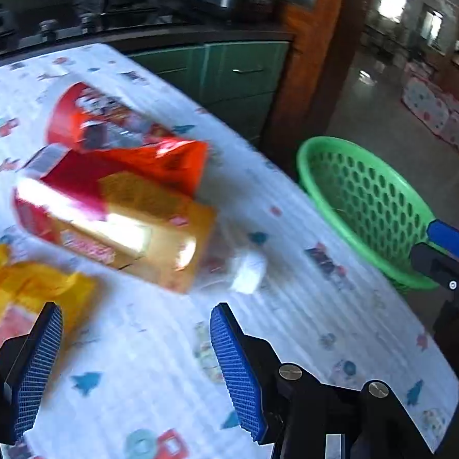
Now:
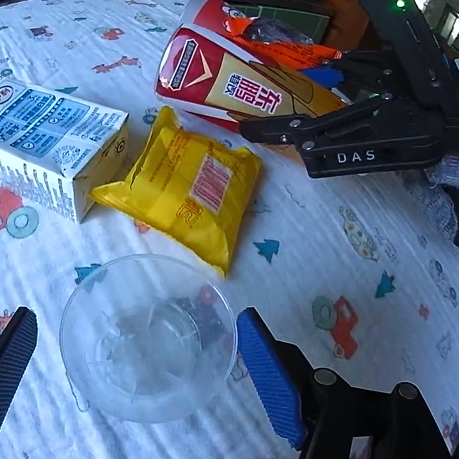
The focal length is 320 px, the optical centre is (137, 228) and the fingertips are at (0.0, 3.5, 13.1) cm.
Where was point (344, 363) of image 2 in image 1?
out of view
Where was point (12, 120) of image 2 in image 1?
out of view
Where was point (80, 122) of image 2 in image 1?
out of view
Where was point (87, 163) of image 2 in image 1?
out of view
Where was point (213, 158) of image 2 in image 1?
[17, 305]
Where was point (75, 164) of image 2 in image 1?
out of view
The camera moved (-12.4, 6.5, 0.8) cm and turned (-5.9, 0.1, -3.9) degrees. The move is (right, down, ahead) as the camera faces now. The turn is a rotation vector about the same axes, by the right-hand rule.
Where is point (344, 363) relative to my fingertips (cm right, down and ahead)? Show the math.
Match in image 1: out of view, so can't triangulate
Depth ≈ 15.3 cm
Right of the camera ≈ 12.7 cm
Down from the camera ≈ 8.3 cm
Offset = (right, down, depth) - fingertips = (12.7, 8.3, 15.3) - (0.0, 3.5, 13.1) = (12.7, 4.8, 2.2) cm
Between the fingers? no
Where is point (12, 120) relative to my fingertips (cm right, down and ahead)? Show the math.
Match in image 1: out of view, so can't triangulate
Depth ≈ 18.5 cm
Right of the camera ≈ -8.0 cm
Down from the camera ≈ -7.0 cm
Offset = (right, down, depth) - fingertips = (-8.0, -7.0, 18.5) - (0.0, 3.5, 13.1) = (-8.0, -10.5, 5.4) cm
Between the fingers? no
